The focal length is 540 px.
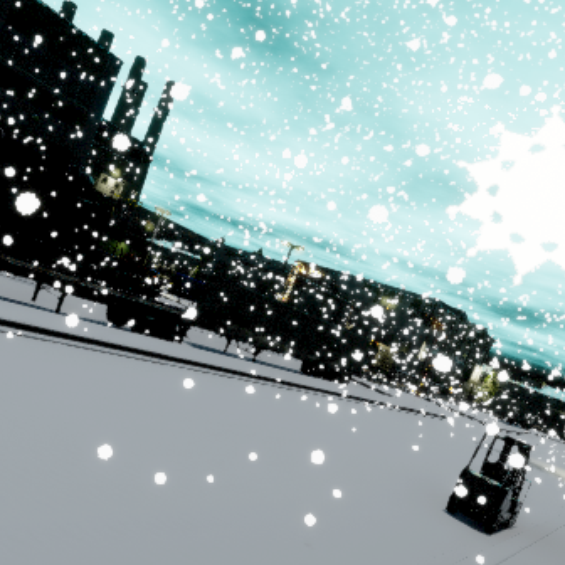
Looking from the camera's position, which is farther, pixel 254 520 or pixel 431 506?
pixel 431 506

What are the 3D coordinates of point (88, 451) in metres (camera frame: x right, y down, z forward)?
(-3.01, 2.62, 7.88)

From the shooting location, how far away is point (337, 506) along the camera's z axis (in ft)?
34.4

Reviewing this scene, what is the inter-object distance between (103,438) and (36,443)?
59.2 inches

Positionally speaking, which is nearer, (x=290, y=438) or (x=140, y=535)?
(x=140, y=535)

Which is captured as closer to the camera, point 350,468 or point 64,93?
point 350,468

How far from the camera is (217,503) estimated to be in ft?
26.5

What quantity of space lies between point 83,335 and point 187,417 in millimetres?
5276

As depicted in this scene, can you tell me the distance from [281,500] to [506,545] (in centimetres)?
535

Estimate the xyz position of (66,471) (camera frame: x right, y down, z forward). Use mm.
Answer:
(-2947, 2584, 6886)

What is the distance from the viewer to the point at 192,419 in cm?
1246

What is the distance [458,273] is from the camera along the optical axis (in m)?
5.30

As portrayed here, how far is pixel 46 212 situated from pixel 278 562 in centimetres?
2643

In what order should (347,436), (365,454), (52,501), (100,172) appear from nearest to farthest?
(52,501)
(365,454)
(347,436)
(100,172)

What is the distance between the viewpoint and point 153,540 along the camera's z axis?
6122 mm

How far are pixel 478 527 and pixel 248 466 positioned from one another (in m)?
6.56

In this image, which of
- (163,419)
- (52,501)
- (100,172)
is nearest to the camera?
(52,501)

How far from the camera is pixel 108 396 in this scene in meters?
11.4

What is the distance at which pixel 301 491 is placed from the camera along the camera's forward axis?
34.5 feet

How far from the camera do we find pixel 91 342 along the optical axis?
15.9 metres

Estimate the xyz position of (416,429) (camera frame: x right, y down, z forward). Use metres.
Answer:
(6.85, 7.86, 29.74)

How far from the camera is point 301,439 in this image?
50.1 ft

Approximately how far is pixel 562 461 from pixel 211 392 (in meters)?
45.3
